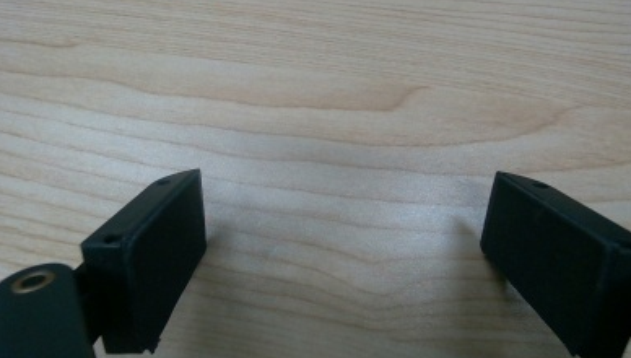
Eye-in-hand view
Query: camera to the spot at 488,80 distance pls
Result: about 133 millimeters
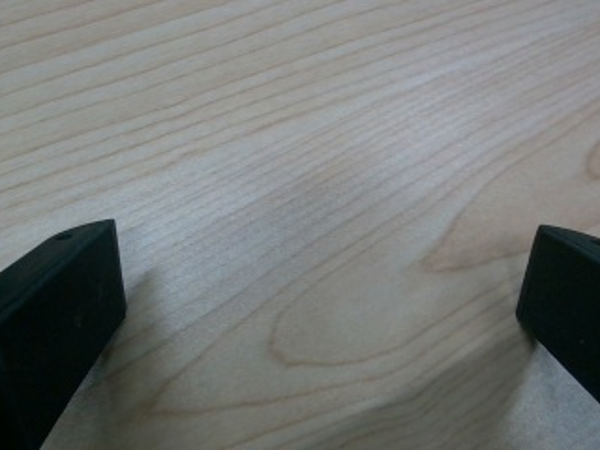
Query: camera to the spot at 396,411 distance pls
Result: about 89 millimeters
